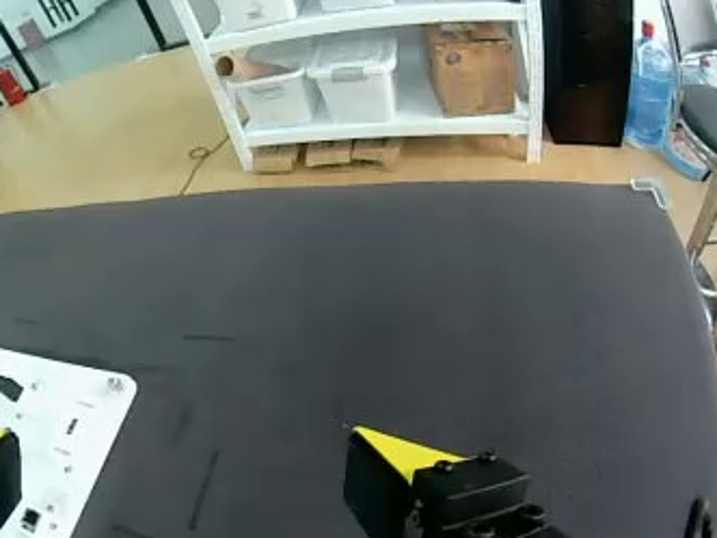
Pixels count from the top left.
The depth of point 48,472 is 258 millimetres.
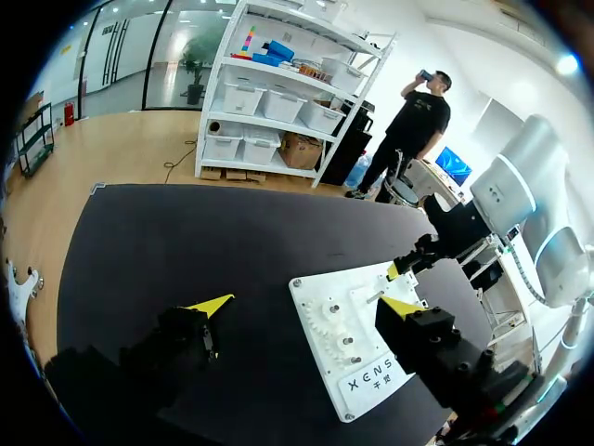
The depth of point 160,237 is 248 millimetres.
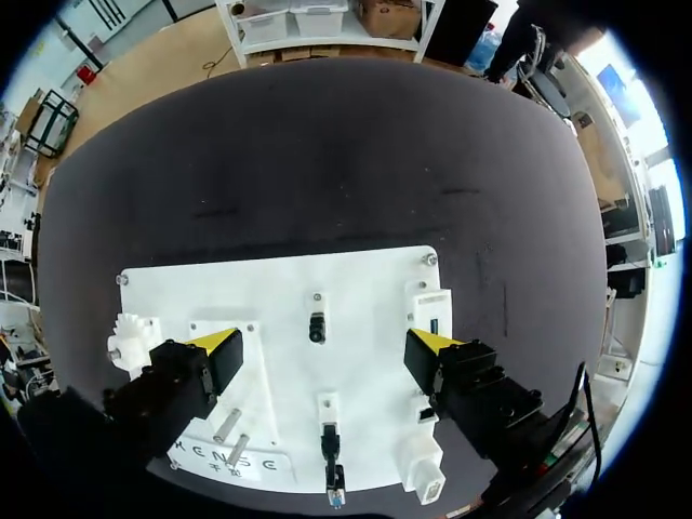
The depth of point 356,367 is 156 millimetres.
